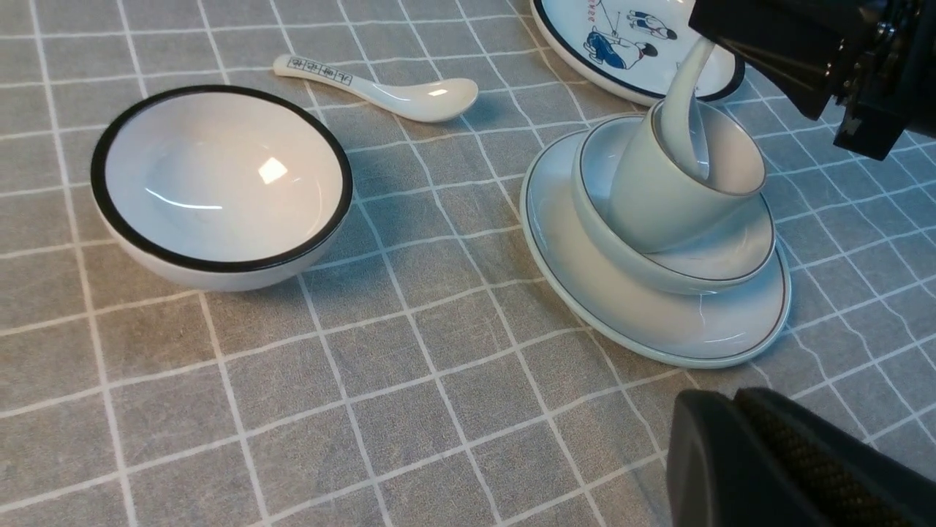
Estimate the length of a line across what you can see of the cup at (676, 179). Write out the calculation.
True size ≈ 6.7 cm
Edge pixels: (626, 147), (730, 214)
Apparent size = √((730 − 626)² + (214 − 147)²) = 124 px
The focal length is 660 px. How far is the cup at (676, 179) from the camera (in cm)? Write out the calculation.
Depth = focal length × true size ÷ apparent size = 660 × 6.7 ÷ 124 = 35.7 cm
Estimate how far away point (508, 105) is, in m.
0.474
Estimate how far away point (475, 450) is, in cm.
32.1
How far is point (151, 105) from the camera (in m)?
0.313
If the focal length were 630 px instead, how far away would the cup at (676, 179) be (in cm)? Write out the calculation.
Depth = focal length × true size ÷ apparent size = 630 × 6.7 ÷ 124 = 34.0 cm
